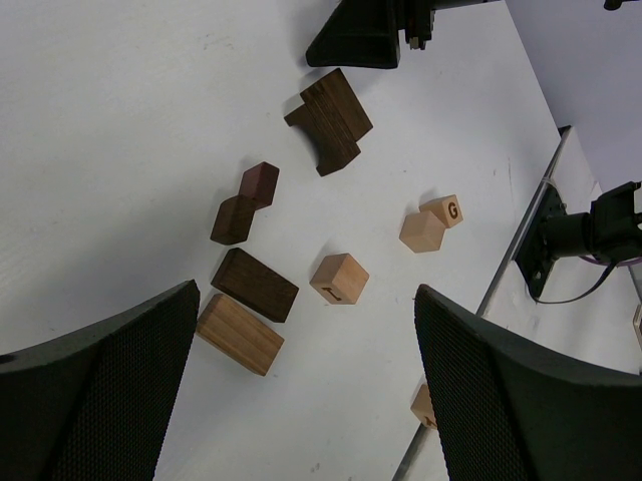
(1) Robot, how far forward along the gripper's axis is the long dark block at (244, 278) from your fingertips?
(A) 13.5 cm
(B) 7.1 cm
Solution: B
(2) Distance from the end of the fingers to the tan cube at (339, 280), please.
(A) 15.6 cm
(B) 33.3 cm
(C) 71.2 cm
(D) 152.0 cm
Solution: A
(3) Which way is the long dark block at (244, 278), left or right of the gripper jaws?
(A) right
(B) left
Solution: B
